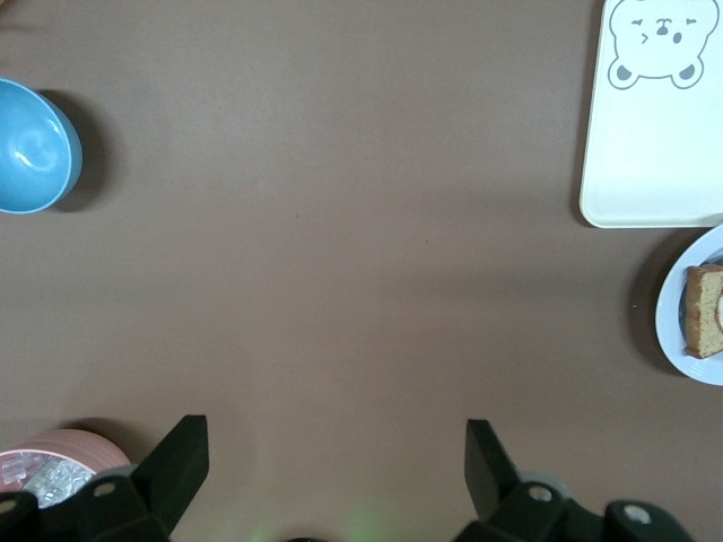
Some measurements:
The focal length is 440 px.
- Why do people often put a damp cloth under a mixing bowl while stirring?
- The damp cloth grips the counter and keeps the bowl from sliding around.
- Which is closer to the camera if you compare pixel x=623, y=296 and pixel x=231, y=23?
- pixel x=231, y=23
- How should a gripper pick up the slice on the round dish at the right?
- Grip it lightly by its sides, since it looks soft and could crumble or get squashed.
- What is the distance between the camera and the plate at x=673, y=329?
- 52 cm
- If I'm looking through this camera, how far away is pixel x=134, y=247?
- 52 cm
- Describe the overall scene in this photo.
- A plain brownish-grey surface is seen from above, mostly empty in the middle, with items around its edges. There is a bowl on the left, a pink container holding clear, shiny pieces at the lower left, a white tray with a bear drawing at the upper right, and a round dish with a slice of food below it. Two black gripper fingers reach in from the bottom.
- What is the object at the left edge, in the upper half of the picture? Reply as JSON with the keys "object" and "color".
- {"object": "bowl", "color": "blue"}
